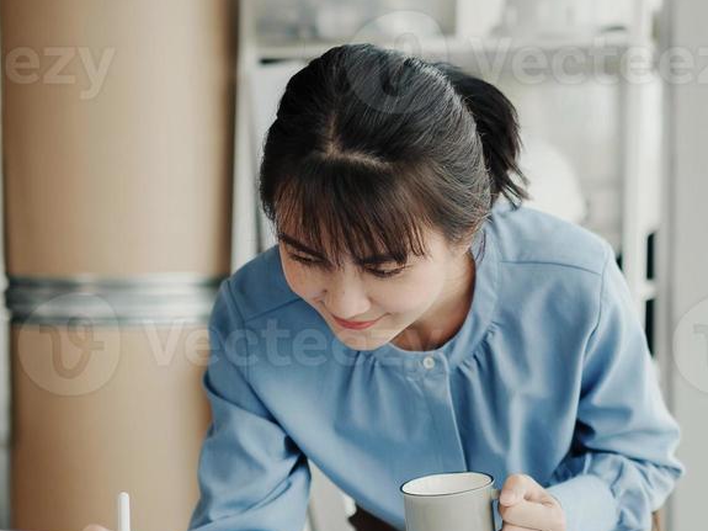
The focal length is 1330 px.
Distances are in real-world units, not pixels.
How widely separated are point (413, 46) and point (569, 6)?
1.11ft

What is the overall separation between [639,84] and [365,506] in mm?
1311

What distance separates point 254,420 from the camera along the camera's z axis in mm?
1504

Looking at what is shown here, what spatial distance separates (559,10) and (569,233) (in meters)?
1.23

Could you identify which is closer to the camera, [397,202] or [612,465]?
[397,202]

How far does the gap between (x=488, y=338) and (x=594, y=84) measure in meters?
1.30

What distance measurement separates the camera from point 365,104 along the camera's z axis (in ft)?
4.20

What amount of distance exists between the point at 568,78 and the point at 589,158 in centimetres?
17

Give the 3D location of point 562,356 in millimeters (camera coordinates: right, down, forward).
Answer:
(243, 106, 1534)

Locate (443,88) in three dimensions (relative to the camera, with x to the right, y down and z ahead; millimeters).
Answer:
(92, -178, 1358)

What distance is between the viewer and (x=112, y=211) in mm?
2879

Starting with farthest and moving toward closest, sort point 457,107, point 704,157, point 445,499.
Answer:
point 704,157
point 457,107
point 445,499

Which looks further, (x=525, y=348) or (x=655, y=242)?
(x=655, y=242)

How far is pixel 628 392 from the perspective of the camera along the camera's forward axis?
60.8 inches

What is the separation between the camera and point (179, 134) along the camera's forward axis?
290 cm

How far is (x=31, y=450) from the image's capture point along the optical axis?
292 cm

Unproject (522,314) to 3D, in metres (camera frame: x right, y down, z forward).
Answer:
(0.20, 0.06, 1.53)

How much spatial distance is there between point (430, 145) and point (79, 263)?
1727 millimetres

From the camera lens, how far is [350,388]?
5.00 ft

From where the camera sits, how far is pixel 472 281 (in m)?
1.54

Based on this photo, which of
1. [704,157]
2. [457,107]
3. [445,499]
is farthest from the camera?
[704,157]

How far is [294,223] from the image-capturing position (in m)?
1.28

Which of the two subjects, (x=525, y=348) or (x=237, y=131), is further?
(x=237, y=131)
